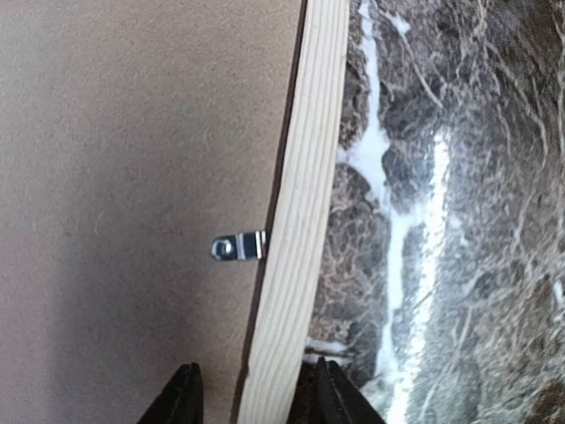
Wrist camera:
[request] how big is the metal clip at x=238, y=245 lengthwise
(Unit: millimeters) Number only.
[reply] 17
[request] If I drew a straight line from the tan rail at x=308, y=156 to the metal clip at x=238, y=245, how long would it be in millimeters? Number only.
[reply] 35
